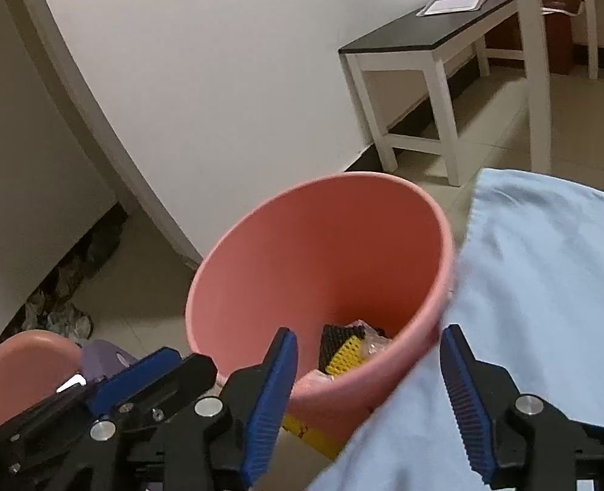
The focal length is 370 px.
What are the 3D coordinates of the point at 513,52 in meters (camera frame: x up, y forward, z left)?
(0.895, 1.339, -0.924)

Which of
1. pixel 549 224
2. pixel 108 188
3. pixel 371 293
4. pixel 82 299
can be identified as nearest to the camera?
pixel 549 224

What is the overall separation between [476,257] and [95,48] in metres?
0.740

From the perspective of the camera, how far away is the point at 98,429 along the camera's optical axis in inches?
2.83

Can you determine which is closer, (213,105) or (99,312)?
(213,105)

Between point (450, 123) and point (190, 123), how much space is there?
2.147 feet

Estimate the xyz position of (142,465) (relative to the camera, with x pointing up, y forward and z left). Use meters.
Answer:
(-0.049, 0.069, 0.038)

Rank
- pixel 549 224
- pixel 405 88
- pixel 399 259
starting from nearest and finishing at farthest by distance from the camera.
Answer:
1. pixel 549 224
2. pixel 399 259
3. pixel 405 88

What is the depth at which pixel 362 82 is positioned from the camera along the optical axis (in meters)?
1.007

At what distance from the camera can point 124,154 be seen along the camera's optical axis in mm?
718

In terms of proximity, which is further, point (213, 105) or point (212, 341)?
point (213, 105)

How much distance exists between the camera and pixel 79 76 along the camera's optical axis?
0.597 metres

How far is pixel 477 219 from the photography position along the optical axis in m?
0.289

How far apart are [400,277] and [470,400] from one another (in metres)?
0.289

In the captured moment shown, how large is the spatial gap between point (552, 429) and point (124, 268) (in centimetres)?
168.1

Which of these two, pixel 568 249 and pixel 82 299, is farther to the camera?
pixel 82 299

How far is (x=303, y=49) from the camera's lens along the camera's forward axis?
35.00 inches

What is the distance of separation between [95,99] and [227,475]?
0.753 m

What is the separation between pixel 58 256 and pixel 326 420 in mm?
1955

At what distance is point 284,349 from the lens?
0.110m

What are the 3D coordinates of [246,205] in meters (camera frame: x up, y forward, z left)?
(0.098, 0.930, 0.142)

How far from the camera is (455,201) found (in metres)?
0.988

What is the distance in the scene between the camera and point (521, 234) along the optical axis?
0.248 m
